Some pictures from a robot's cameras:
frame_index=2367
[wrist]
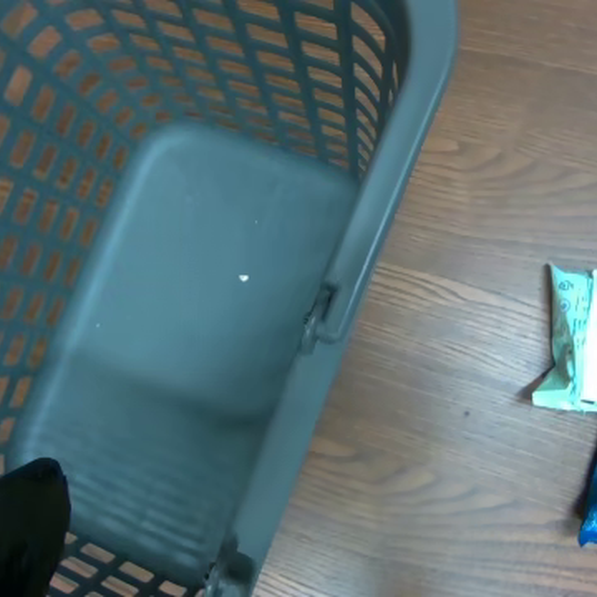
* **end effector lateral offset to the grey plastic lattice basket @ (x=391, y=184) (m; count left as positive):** -0.018
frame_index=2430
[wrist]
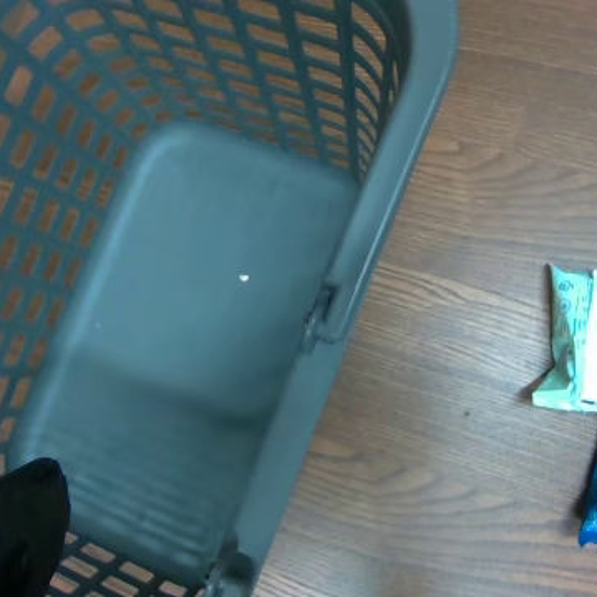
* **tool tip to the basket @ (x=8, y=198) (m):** 0.380
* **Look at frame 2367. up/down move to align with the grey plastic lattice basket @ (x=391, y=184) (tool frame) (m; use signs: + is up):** 0.024
